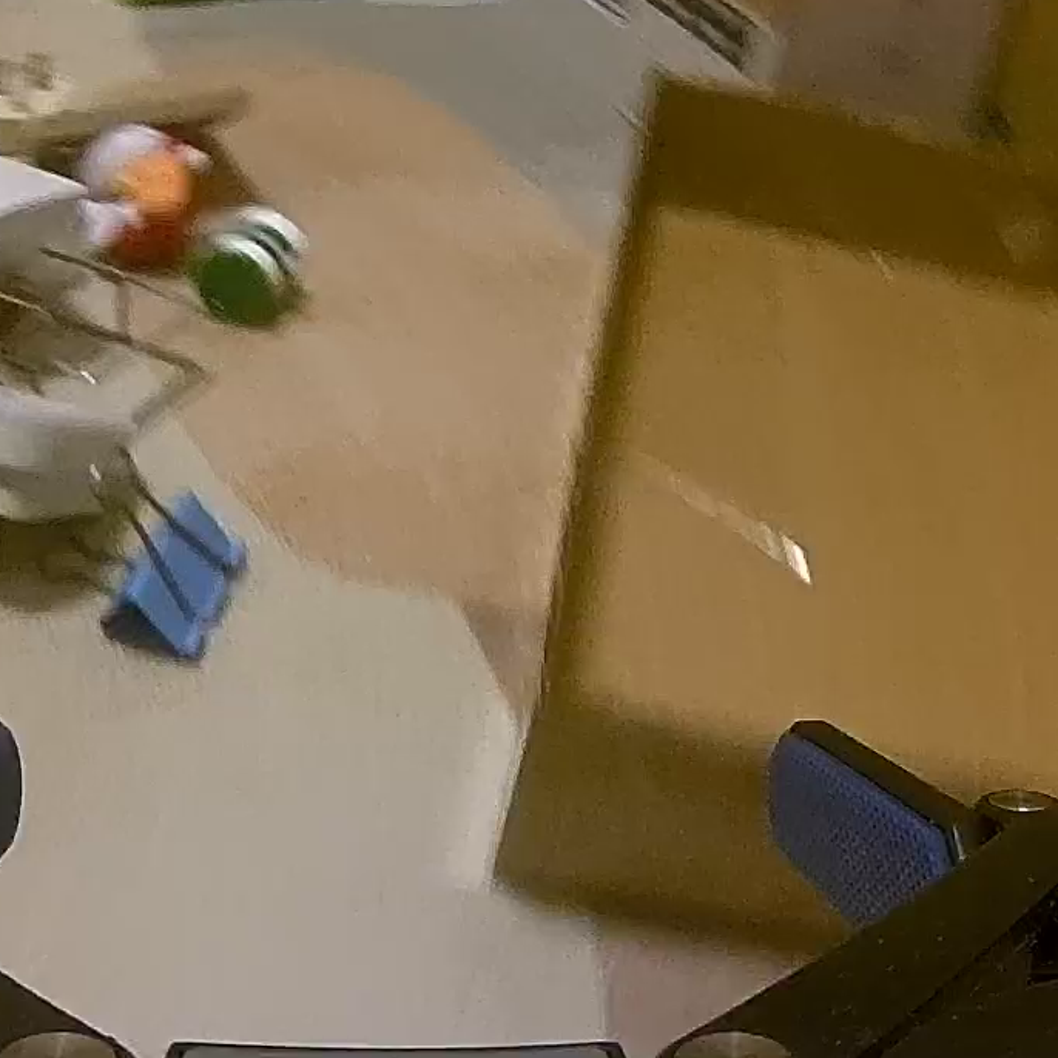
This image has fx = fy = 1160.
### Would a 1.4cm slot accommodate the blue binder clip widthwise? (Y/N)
N

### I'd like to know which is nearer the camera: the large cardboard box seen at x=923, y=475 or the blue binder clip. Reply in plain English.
In this photo, of the large cardboard box seen at x=923, y=475 and the blue binder clip, the one closer to the camera is the blue binder clip.

